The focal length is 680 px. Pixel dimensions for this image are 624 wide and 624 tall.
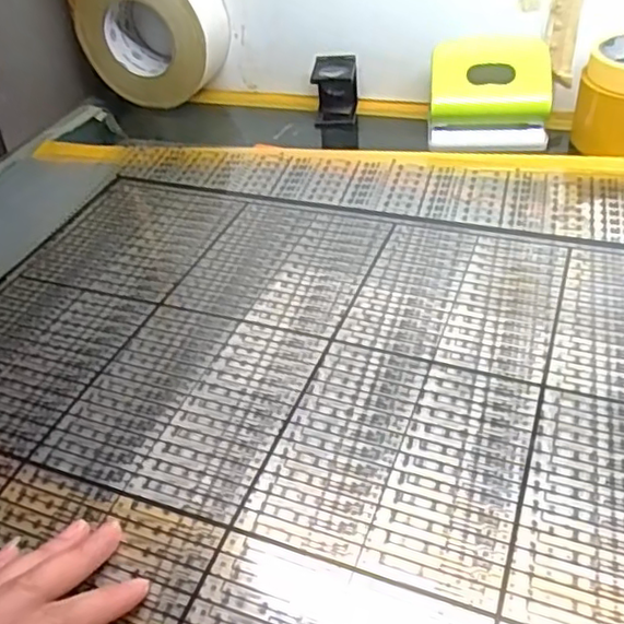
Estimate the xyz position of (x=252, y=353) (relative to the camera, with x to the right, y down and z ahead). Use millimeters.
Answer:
(-36, 25, 408)

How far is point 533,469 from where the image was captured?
0.33 metres

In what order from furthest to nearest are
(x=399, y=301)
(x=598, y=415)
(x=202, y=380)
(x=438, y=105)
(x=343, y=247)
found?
(x=438, y=105)
(x=343, y=247)
(x=399, y=301)
(x=202, y=380)
(x=598, y=415)

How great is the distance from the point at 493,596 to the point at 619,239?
11.38 inches

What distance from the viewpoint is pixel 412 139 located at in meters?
0.71

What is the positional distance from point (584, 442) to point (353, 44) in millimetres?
472

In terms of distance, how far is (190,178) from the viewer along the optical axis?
23.33 inches

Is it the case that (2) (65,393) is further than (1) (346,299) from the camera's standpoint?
No

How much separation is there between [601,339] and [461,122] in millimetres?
279

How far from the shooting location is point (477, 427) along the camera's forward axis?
35.3 centimetres

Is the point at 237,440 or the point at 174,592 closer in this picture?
the point at 174,592

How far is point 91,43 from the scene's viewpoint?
697 millimetres

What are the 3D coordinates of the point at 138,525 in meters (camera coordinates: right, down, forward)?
(-0.083, 0.102, 0.323)

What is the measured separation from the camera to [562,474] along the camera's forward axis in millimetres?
327

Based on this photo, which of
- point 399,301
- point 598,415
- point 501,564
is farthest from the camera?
point 399,301

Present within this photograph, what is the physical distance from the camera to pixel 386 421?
360mm

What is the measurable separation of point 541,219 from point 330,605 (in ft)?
1.08

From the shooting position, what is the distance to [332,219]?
1.713 feet

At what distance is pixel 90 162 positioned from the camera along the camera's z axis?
2.085 feet

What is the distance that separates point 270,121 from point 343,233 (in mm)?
315

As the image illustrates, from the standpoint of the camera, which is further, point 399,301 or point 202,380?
point 399,301

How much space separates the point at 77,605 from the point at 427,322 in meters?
0.25

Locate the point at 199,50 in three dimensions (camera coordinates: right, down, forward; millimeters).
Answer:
(-110, -256, 663)
